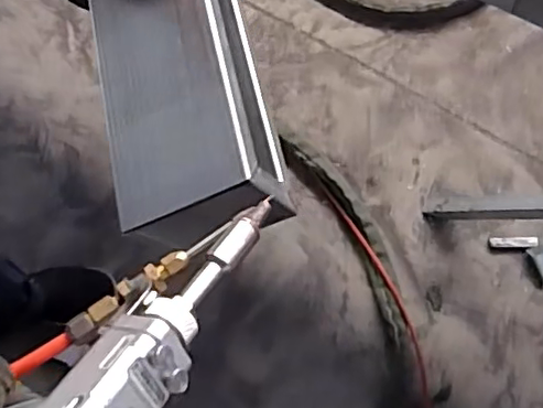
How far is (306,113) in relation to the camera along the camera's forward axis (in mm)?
1400

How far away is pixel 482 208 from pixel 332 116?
0.389 m

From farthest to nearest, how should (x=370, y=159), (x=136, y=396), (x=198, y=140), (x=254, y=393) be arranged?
(x=370, y=159), (x=254, y=393), (x=198, y=140), (x=136, y=396)

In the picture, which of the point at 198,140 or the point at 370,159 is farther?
the point at 370,159

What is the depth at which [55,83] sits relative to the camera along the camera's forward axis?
1.414 meters

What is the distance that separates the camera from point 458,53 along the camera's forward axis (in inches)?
56.04

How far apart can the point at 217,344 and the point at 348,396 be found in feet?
0.817

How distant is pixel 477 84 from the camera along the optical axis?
138.2cm

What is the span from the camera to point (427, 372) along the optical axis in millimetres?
1145

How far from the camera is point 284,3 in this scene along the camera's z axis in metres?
1.477

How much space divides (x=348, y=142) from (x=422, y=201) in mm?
205

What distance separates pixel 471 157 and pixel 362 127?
0.233m

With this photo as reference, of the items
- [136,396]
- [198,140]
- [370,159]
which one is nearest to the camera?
[136,396]

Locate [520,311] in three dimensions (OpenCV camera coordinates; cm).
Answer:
(45.8, 19.7, 118.9)

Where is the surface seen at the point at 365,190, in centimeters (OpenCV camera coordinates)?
(18.9, -2.8, 130.2)

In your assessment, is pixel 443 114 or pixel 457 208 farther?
pixel 443 114

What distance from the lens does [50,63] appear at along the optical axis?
4.676 feet

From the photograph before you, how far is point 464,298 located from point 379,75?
1.672 feet

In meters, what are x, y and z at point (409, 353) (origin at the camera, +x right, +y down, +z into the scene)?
(0.247, 0.267, 1.160)

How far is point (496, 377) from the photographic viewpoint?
1.155 metres

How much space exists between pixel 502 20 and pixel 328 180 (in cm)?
59.1

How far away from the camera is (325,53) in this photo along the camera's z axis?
143.6 centimetres

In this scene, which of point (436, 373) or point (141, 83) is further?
point (436, 373)
